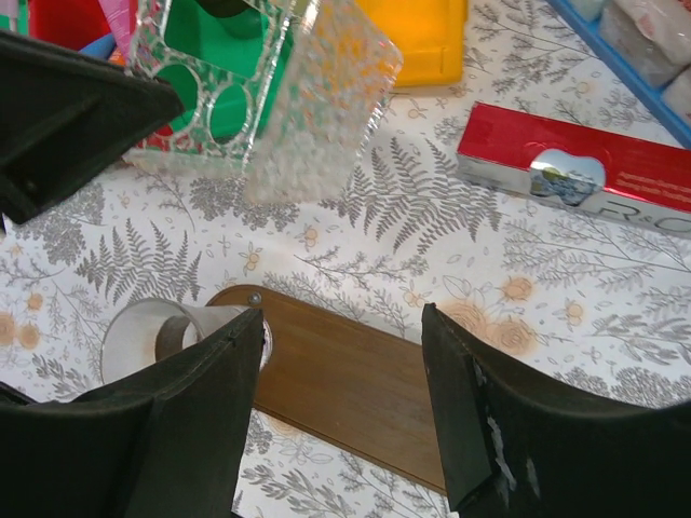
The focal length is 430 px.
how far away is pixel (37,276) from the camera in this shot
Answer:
That's 472 millimeters.
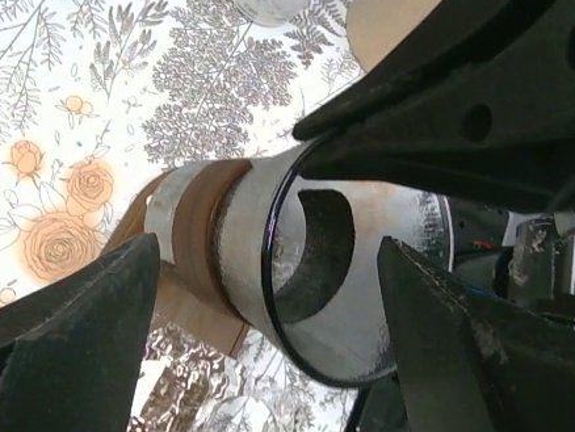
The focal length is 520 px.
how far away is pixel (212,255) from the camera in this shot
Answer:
That's 172 millimeters.
